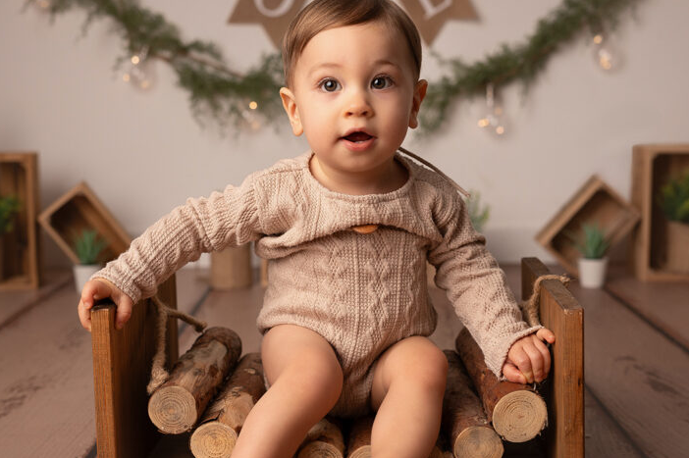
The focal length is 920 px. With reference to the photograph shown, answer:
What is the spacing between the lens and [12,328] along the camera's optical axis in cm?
215

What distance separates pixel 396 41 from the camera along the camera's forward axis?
3.88 feet

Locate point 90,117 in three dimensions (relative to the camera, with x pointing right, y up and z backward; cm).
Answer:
(-78, 35, -285)

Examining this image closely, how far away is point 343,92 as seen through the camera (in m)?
1.17

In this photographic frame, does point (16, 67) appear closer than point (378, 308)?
No

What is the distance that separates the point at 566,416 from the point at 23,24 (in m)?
2.27

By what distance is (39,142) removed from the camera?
2.85 meters

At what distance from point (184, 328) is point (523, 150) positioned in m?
1.29

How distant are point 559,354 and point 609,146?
189cm

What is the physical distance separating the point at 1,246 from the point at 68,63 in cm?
60

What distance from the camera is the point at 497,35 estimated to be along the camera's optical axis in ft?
9.24

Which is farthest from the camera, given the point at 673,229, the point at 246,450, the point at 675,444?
the point at 673,229

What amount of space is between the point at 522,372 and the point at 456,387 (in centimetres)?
16

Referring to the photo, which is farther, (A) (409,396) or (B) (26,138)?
(B) (26,138)

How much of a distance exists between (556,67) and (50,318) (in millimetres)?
1665

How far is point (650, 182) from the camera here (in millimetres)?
2703

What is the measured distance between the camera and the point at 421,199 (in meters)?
1.31

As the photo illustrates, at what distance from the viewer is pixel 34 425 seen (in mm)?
1500

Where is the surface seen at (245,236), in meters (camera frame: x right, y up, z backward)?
(-0.14, -0.01, -1.29)

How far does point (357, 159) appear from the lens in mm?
1189

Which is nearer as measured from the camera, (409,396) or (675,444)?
(409,396)

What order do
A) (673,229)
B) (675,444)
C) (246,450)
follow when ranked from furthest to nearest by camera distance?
(673,229)
(675,444)
(246,450)

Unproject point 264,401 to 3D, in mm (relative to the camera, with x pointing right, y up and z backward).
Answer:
(-99, -213, -1131)
